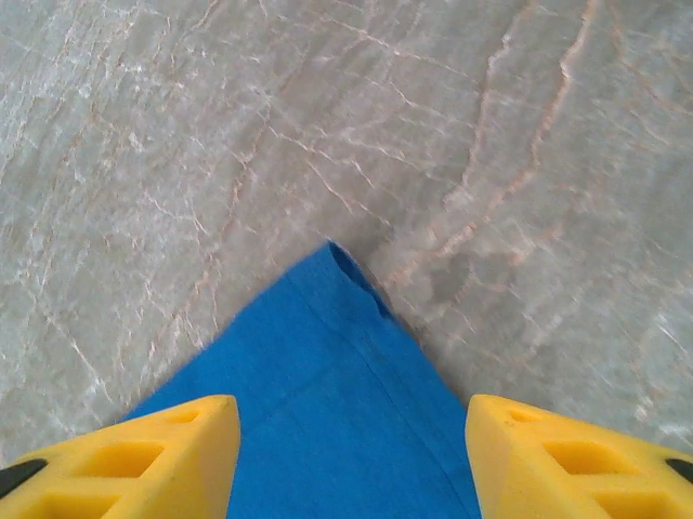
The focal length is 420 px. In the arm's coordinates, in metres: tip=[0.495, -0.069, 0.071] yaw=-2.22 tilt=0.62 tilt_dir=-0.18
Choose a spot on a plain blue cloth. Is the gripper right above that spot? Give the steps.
Plain blue cloth: at (352, 426)
Spot straight below the gripper: (397, 375)
Error right in the picture ≈ -0.015 m
Error up in the picture ≈ -0.018 m
Picture right, in the arm's axes = (cos(yaw), sin(yaw)) = (cos(-2.22), sin(-2.22)) = (-0.605, -0.797)
Picture up, in the arm's axes = (-sin(yaw), cos(yaw)) = (0.797, -0.605)
Move = error right · picture right + error up · picture up = -0.015 · (-0.605, -0.797) + (-0.018) · (0.797, -0.605) = (-0.005, 0.023) m
New position = tip + move = (0.495, -0.069) + (-0.005, 0.023) = (0.490, -0.046) m
Distance to move = √((-0.005)² + 0.023²) = 0.024 m
Lined up (within 0.02 m)? 0.024 ≥ 0.02, so no
